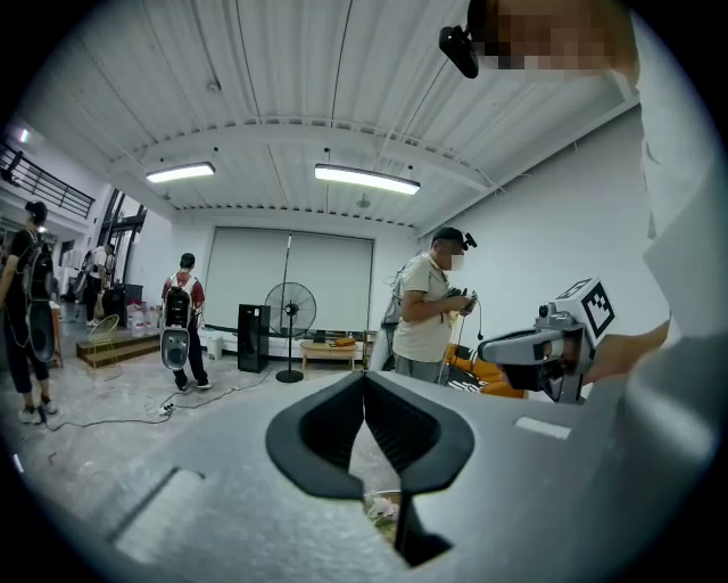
Out of the spot at pixel (313, 278) and the spot at pixel (307, 309), which one is the farther away? Answer: the spot at pixel (313, 278)
Please identify which of the spot at pixel (358, 269) and the spot at pixel (503, 179) is nearest the camera. Answer: the spot at pixel (503, 179)
distance camera the spot at pixel (273, 366)
In feet, please. Answer: 8.8 ft
